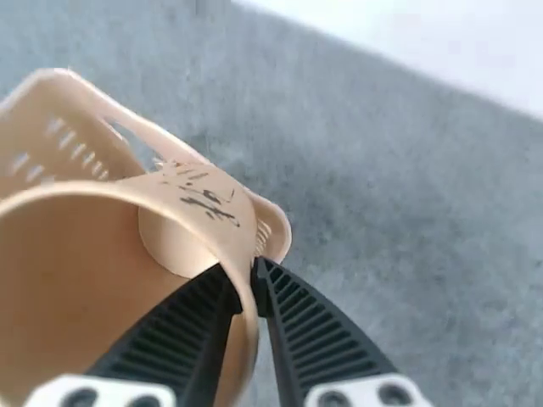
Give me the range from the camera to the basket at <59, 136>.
The camera is separated from the basket at <59, 136> by 0.228 m.
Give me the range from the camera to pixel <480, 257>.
The camera is separated from pixel <480, 257> by 0.352 m.
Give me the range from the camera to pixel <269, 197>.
The camera is separated from pixel <269, 197> by 0.348 m.
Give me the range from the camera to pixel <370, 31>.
The camera is separated from pixel <370, 31> by 0.416 m.
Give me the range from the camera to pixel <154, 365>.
The camera is separated from pixel <154, 365> by 0.083 m.
